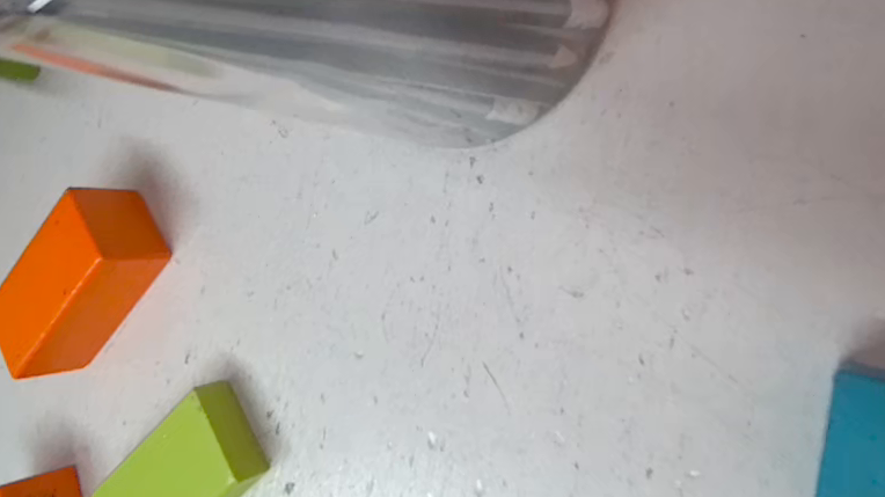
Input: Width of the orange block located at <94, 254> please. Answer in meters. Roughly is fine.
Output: 0.04 m
